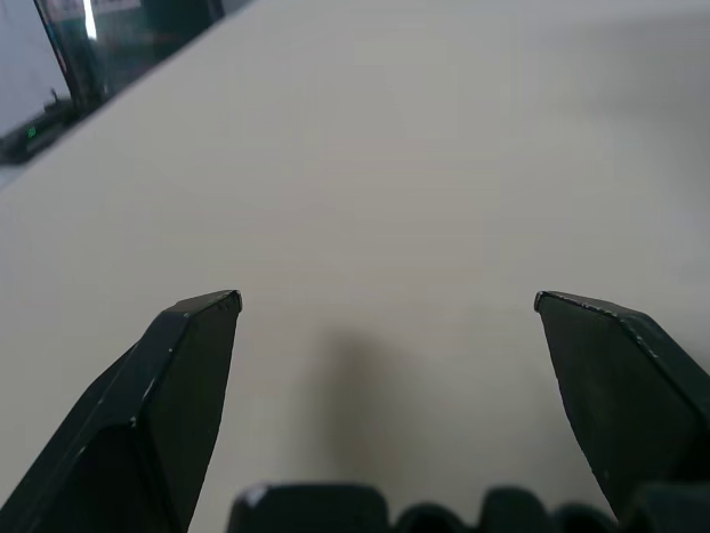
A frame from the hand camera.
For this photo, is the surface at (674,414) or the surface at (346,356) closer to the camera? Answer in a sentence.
The nearer one is the surface at (674,414).
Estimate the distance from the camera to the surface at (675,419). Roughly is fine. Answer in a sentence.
The depth is 0.06 meters.
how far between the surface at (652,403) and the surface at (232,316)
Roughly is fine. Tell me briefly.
0.08 meters
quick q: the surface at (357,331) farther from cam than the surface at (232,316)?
yes
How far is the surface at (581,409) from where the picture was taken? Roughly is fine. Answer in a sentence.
The surface at (581,409) sits about 0.08 meters away.
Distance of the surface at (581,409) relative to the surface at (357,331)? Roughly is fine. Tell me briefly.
About 0.06 meters apart.
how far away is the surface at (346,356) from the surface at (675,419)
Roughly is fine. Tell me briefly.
Roughly 0.07 meters.
